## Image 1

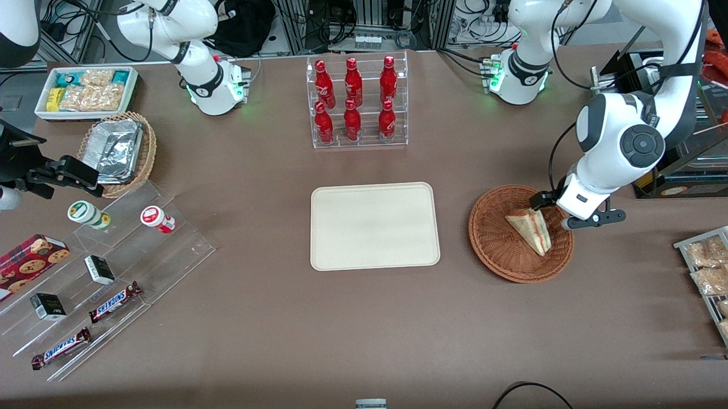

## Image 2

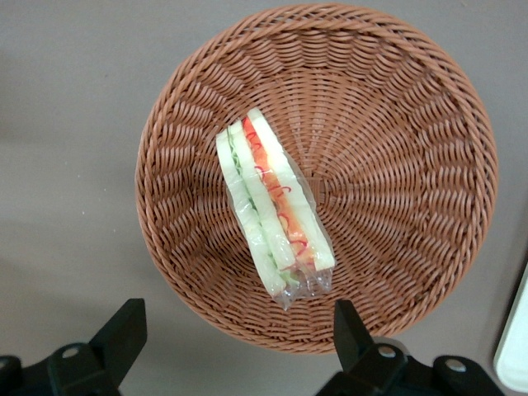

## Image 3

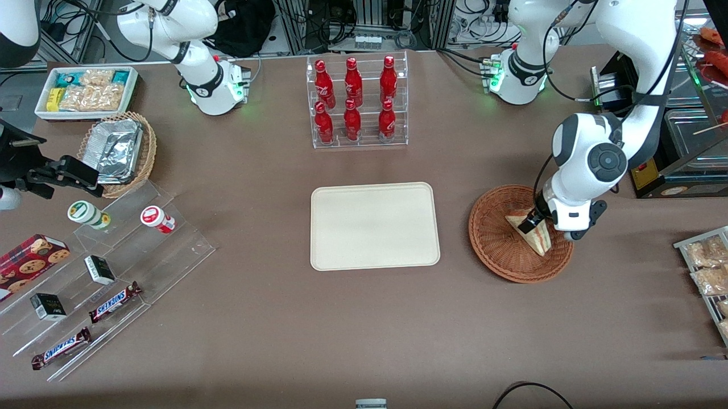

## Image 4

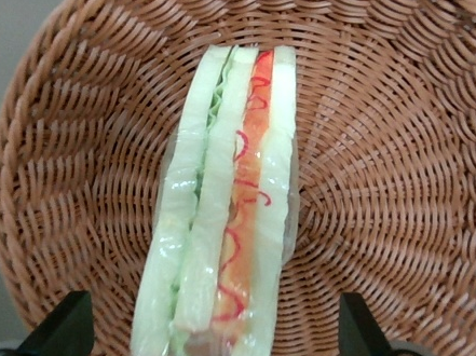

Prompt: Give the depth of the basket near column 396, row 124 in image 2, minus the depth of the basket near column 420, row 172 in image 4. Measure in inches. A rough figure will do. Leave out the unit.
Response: 2

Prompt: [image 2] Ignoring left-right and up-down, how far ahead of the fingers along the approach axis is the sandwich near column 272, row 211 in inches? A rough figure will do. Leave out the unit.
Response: 2

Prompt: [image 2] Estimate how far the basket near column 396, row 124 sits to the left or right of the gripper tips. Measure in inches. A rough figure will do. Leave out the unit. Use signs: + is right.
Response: +5

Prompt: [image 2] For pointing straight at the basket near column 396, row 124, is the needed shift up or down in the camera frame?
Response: up

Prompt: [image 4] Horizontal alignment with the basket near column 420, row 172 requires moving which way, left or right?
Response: right

